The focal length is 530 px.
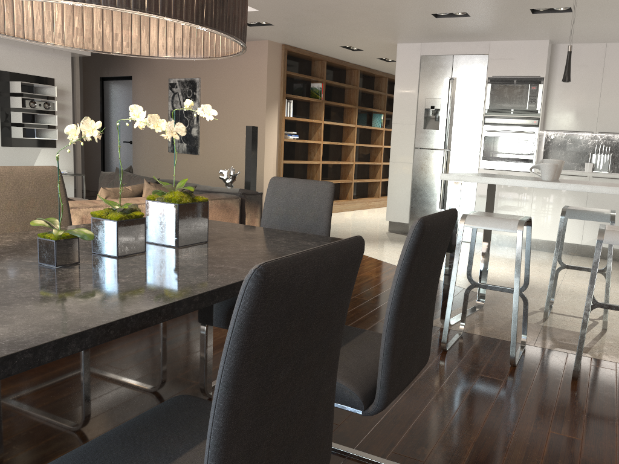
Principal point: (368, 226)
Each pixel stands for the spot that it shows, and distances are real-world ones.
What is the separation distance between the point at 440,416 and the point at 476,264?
11.0ft

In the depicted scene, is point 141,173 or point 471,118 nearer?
point 471,118

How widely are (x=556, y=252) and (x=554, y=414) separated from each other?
1547 millimetres

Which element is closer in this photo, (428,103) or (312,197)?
(312,197)

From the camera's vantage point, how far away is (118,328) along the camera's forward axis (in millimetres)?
1088

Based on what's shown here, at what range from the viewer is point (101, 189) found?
12.2ft

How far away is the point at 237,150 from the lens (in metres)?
7.79

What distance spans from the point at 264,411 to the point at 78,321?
462 mm

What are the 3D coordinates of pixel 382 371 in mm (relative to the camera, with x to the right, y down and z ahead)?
(39, 396, 1449)

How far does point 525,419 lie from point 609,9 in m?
4.05

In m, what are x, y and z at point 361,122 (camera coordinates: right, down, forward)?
(-0.12, -1.92, 9.77)

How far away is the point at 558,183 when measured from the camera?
3.10 m

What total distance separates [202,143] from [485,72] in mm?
4367

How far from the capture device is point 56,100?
7041 mm

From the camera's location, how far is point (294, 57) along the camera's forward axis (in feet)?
26.5

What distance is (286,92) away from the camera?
26.4ft

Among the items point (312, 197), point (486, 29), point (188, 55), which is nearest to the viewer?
point (188, 55)

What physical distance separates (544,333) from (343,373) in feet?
7.60

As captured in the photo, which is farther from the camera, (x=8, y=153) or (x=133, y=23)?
(x=8, y=153)

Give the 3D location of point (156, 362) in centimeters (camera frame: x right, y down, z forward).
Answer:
(-72, 47, 182)

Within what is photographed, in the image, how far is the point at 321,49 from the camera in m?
7.78

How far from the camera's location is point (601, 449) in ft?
6.97

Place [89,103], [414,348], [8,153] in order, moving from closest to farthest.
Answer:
[414,348] < [8,153] < [89,103]
